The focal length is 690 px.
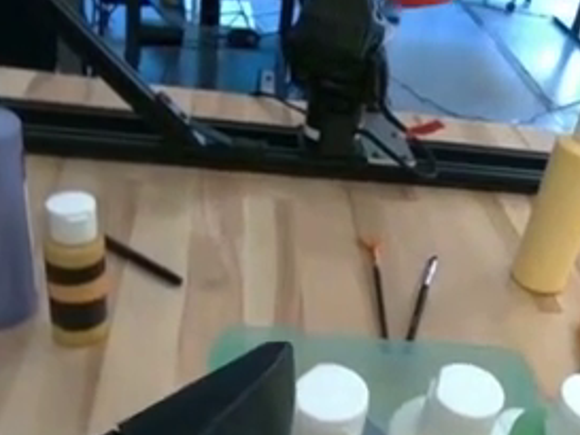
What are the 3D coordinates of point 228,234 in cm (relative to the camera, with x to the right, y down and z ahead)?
(-4.9, 1.5, 60.5)

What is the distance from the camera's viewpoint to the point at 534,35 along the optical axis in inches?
169.26

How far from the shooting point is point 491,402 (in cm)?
23.5

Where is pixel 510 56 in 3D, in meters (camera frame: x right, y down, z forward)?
(1.244, -0.919, 3.812)

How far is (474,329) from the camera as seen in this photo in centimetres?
52.3

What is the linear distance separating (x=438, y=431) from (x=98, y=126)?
1.810 feet

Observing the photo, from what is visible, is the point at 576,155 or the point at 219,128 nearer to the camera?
the point at 576,155

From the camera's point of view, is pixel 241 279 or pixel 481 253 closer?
pixel 241 279

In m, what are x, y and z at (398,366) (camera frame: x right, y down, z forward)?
(0.064, 0.087, 0.401)

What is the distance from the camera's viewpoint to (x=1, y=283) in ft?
1.536

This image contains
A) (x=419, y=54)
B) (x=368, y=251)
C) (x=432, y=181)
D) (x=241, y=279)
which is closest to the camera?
(x=241, y=279)

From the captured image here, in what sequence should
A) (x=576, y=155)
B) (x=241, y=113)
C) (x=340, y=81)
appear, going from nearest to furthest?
1. (x=576, y=155)
2. (x=340, y=81)
3. (x=241, y=113)

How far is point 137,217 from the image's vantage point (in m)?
0.613

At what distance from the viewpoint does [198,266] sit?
0.563 metres

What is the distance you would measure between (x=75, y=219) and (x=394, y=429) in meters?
0.250

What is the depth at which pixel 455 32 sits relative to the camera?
4.073 meters

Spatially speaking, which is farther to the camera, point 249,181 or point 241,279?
point 249,181

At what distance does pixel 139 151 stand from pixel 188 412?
0.626m

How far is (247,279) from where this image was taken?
0.555m

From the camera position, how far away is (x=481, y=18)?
175.35 inches

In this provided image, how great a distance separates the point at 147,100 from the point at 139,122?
0.059 m

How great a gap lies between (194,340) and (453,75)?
313.6 centimetres

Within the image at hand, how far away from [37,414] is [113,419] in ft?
0.135
